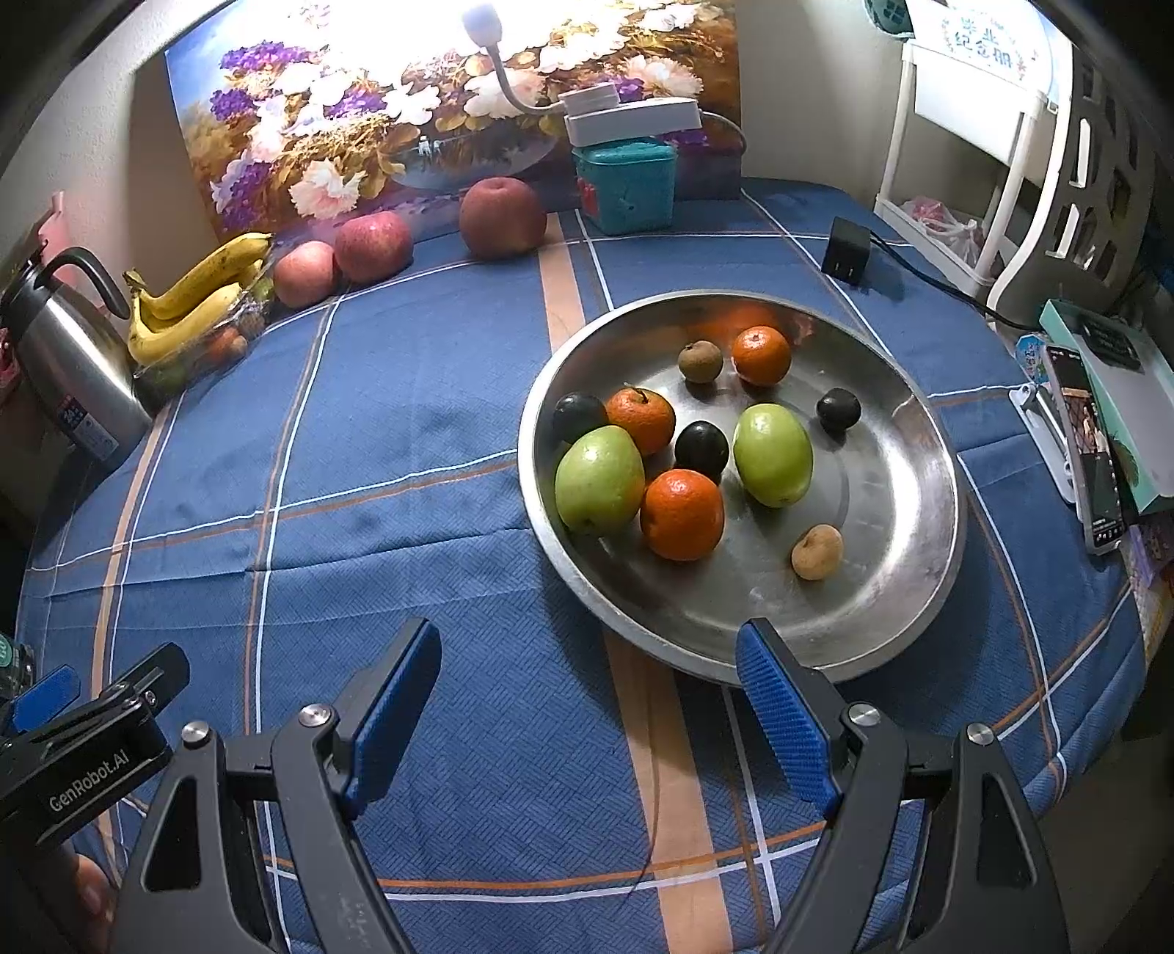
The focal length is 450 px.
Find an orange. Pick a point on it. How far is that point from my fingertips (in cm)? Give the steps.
Where the fingertips would meet: pixel (588, 628), depth ≈ 12.9 cm
Orange: pixel (682, 511), depth ≈ 18.2 cm
Forward = object depth - fingertip depth = 18.2 - 12.9 = 5.3 cm
Right of the fingertips ≈ 3.9 cm
Down from the fingertips ≈ -3.4 cm
Total distance = sqrt(forward^2 + right^2 + down^2) = sqrt(5.3^2 + 3.9^2 + (-3.4)^2) = 7.4 cm
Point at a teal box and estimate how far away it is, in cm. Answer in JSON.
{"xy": [625, 177], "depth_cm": 30.9}
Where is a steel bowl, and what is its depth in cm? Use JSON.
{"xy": [886, 481], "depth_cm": 21.5}
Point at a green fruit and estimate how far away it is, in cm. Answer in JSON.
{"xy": [772, 445], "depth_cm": 19.3}
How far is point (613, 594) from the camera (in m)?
0.183
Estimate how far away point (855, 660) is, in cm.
14.4
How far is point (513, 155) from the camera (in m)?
0.346
